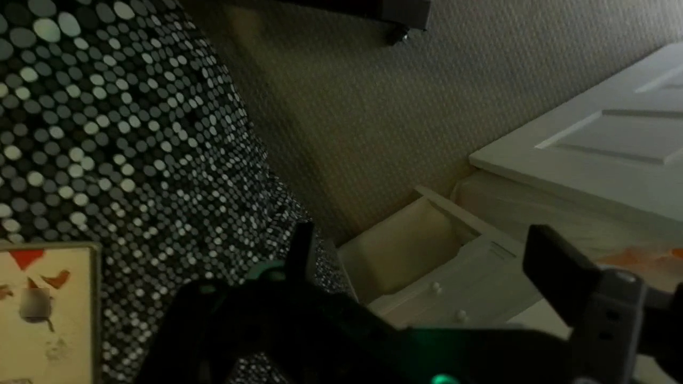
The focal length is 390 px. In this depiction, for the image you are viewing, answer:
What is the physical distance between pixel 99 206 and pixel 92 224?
2.0 centimetres

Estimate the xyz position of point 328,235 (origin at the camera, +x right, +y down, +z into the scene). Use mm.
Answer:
(-46, 132, 1223)

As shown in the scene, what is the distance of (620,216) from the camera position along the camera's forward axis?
683mm

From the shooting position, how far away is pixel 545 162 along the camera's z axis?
935 mm

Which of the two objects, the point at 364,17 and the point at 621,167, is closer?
the point at 621,167

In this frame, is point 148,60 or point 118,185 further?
point 148,60

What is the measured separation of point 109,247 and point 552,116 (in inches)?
46.69

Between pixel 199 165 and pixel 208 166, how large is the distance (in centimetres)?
1.2

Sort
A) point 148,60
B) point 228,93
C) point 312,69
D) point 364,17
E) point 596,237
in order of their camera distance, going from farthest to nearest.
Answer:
point 312,69 → point 364,17 → point 596,237 → point 228,93 → point 148,60

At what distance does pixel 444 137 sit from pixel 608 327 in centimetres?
115.6

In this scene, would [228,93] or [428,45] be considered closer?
[228,93]

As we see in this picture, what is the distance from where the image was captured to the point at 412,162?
120.2 cm

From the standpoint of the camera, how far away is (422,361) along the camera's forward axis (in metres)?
0.074

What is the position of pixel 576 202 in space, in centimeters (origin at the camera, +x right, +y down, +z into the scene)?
(47.1, 1.8, 79.3)

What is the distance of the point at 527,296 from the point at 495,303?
54mm

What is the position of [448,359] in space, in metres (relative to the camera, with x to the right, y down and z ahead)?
(0.021, 0.033, 0.079)

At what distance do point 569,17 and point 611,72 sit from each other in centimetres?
23.4

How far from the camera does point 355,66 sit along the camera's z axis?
1.104m

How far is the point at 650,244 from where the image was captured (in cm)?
67.5

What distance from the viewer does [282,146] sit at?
3.704 feet

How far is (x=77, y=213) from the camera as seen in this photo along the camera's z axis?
395mm

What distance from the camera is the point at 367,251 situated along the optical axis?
112.9 centimetres

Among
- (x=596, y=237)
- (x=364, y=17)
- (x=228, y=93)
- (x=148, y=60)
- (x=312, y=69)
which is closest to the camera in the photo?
(x=148, y=60)
